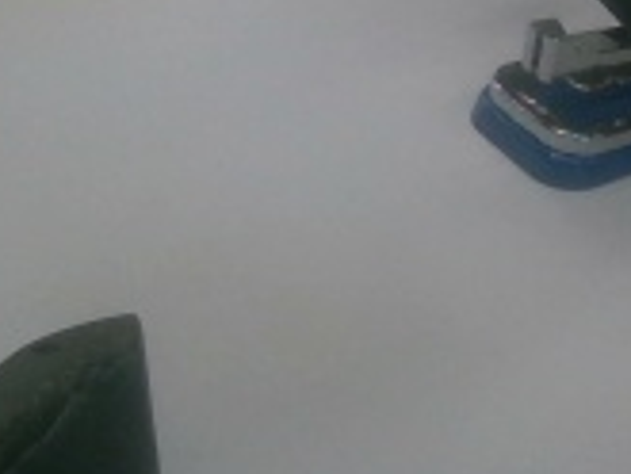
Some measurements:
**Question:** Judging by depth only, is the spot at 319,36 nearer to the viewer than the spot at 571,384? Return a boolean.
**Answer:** false

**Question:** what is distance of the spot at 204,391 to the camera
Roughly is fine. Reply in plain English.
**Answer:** The z-distance from the camera to the spot at 204,391 is 20 cm.

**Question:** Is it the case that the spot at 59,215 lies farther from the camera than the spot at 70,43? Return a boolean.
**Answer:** false

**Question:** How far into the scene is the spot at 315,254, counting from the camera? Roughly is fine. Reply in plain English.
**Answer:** From the lens, the spot at 315,254 is about 23 cm away.

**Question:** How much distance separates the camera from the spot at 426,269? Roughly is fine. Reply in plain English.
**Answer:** In this image, the depth of the spot at 426,269 is roughly 23 cm.

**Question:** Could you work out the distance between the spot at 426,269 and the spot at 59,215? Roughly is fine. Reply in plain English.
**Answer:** The 3D distance between the spot at 426,269 and the spot at 59,215 comes to 11 cm.

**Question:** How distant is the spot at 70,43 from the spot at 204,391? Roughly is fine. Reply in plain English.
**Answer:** The vector from the spot at 204,391 to the spot at 70,43 has a length of 18 cm.

